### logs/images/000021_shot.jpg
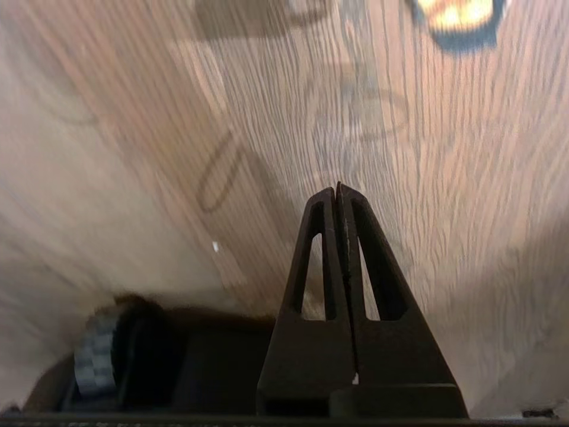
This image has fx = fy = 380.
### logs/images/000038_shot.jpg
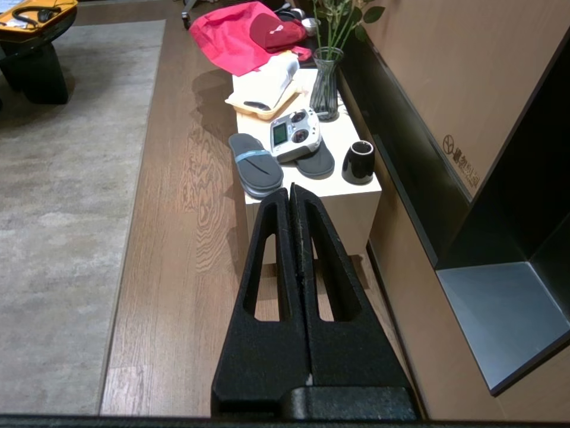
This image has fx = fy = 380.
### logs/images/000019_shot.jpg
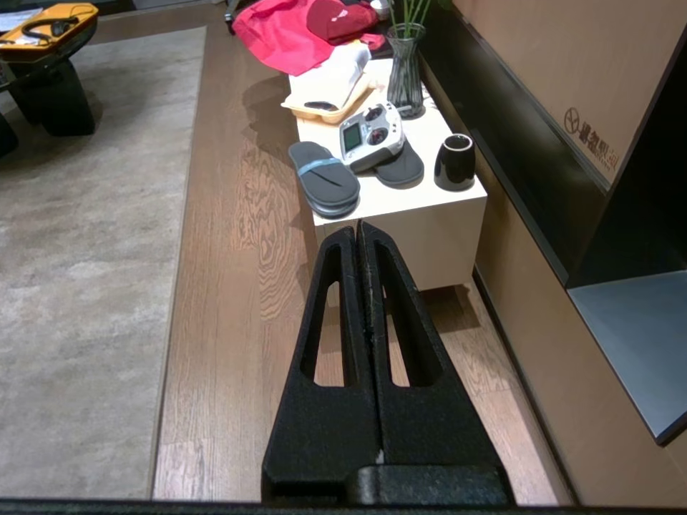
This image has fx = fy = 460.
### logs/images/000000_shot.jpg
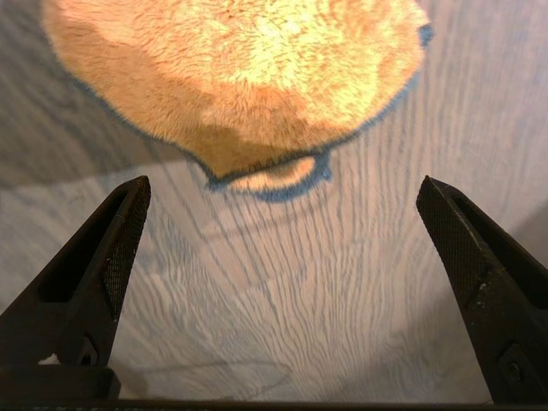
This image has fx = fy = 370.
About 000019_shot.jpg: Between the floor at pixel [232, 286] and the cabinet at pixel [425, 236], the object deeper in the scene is the floor.
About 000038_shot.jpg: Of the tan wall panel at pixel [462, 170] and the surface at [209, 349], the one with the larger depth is the surface at [209, 349].
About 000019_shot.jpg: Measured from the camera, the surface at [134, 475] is 1039 millimetres away.
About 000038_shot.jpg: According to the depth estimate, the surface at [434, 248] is 1002 millimetres from the camera.
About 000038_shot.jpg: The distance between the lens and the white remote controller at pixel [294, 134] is 1139 millimetres.
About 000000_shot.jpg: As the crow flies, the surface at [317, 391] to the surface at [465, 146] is 397 millimetres.
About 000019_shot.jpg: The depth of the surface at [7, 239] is 1620 millimetres.
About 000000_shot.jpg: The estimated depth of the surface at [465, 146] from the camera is 254 millimetres.
